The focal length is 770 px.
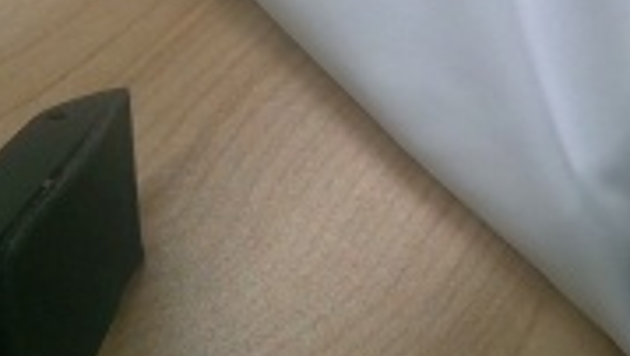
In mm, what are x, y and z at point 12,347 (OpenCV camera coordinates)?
(-25, 14, 66)

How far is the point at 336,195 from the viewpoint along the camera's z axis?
10.9 centimetres

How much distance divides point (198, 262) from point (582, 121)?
0.053m

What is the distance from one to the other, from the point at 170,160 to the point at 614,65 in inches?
2.42

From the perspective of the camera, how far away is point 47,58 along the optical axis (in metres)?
0.118

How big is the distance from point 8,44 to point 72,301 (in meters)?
0.059

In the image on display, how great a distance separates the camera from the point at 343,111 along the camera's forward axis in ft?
0.374

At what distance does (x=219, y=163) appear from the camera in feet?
0.363

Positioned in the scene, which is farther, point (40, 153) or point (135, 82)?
point (135, 82)

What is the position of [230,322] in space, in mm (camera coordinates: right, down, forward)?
(-11, 18, 102)

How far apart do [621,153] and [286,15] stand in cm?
5.3

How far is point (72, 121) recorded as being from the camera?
8.5 cm

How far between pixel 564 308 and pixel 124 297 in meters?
0.058

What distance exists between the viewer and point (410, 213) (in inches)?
4.24

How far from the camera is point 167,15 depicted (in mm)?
121

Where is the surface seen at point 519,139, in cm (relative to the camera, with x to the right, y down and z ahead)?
(2.5, -0.5, 9.1)

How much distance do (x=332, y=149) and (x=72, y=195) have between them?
0.045m

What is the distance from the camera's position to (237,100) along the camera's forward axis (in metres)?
0.115

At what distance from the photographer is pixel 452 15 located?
9.3 centimetres

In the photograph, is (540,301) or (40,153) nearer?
(40,153)
